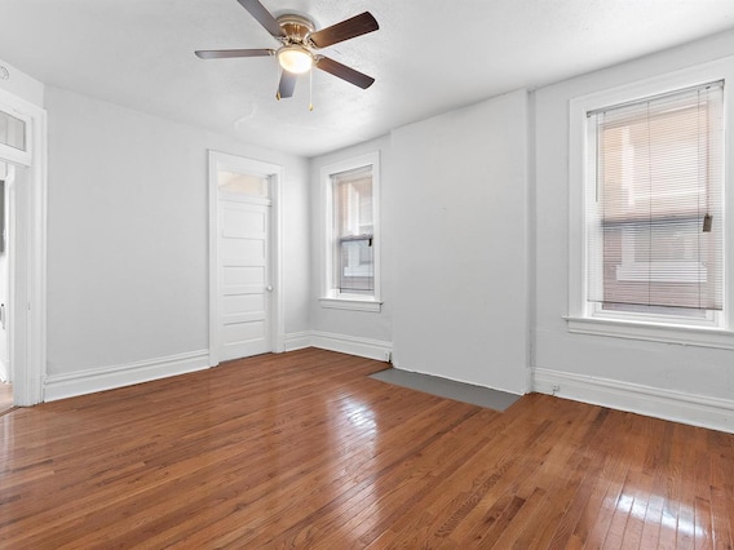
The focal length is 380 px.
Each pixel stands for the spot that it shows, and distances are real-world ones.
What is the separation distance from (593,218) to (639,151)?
23.9 inches

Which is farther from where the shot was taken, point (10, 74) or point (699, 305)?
point (10, 74)

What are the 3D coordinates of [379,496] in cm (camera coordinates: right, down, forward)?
(7, 114, 197)

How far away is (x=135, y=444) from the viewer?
2.65 m

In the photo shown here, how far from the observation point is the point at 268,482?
213cm

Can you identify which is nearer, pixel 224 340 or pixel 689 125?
pixel 689 125

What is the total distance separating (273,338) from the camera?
5.47 m

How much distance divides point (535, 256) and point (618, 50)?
172cm

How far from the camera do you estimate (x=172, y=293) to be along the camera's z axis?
4383 millimetres

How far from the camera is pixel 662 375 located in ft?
9.31

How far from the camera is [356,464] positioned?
231 centimetres

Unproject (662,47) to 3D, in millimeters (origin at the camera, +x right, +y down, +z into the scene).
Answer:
(2223, -1713, 2770)

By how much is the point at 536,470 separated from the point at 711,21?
10.3 feet

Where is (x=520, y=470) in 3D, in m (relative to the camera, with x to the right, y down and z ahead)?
(0.89, 1.13, 2.17)

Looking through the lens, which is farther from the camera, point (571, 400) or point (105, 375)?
point (105, 375)

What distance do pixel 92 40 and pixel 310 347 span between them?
4149 millimetres

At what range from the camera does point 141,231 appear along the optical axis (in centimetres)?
415

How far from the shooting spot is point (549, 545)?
62.2 inches

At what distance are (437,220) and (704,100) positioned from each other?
234 centimetres

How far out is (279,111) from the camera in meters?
4.04

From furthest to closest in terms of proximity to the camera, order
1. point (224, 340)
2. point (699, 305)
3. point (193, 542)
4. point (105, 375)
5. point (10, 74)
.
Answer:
point (224, 340)
point (105, 375)
point (10, 74)
point (699, 305)
point (193, 542)

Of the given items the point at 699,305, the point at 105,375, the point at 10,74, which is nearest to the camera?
the point at 699,305

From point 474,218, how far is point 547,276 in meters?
0.89
